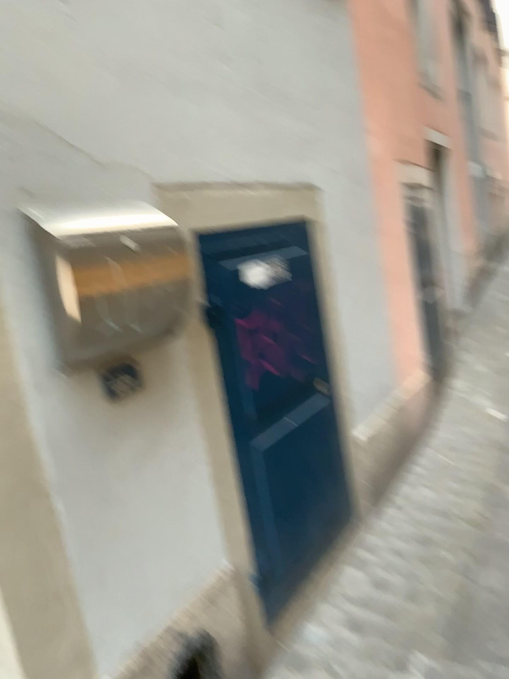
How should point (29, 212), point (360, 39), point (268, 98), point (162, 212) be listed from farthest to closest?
point (360, 39), point (268, 98), point (162, 212), point (29, 212)

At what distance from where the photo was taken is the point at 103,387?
1287 millimetres

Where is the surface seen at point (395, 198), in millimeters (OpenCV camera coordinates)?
(720, -714, 2932)

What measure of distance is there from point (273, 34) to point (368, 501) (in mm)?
1888

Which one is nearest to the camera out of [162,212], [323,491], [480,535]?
[162,212]

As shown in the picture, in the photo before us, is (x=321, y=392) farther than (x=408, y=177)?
No

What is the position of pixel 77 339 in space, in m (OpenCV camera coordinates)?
(-0.37, 0.00, 1.19)

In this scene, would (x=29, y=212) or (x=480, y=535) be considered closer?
(x=29, y=212)

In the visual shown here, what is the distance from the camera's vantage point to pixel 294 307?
6.58 feet

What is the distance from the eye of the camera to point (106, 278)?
3.81 feet

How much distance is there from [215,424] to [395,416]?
1.40 m

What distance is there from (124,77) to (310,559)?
1.64 m

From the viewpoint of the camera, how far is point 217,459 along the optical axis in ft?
5.34

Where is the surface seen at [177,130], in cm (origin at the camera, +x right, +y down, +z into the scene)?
(-21, -56, 155)

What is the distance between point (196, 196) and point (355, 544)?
1540mm

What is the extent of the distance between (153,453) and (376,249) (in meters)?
1.69

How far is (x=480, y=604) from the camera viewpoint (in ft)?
6.55

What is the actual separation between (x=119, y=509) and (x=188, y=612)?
0.38m

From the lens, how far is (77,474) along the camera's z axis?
122cm

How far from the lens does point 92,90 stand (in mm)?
1307

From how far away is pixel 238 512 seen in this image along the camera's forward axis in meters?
1.69

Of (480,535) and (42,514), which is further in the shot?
(480,535)

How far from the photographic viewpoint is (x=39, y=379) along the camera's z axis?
1.15 m
